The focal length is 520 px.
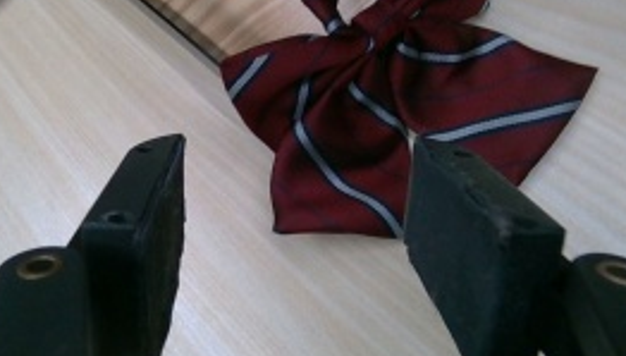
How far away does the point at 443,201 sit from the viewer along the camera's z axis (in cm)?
9.0

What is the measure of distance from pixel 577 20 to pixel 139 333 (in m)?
0.23

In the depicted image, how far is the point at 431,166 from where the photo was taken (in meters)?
0.09

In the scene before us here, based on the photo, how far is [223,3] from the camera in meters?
0.26

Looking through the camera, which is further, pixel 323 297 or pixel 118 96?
pixel 118 96

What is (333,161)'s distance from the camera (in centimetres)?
22.0

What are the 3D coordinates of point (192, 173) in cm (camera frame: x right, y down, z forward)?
(-5.8, -0.2, 24.6)

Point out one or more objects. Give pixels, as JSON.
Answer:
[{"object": "striped bow tie", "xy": [409, 103]}]

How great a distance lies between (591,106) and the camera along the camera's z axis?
0.23 meters

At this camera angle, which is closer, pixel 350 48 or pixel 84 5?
pixel 350 48

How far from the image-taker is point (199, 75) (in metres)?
0.26

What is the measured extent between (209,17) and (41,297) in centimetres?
21.9

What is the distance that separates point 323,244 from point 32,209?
15.0 cm

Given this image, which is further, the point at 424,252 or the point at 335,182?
the point at 335,182

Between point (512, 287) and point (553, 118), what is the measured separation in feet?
0.54

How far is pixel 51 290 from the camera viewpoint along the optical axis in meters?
0.06

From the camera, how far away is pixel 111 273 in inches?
2.73

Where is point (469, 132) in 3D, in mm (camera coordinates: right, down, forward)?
(64, -19, 225)
